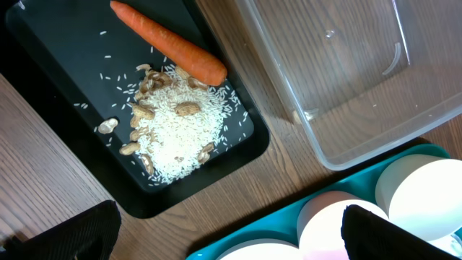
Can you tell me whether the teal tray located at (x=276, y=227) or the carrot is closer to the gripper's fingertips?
the carrot

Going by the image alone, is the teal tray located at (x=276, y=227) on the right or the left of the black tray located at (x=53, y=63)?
right

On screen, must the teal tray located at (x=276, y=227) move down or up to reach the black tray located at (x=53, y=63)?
up

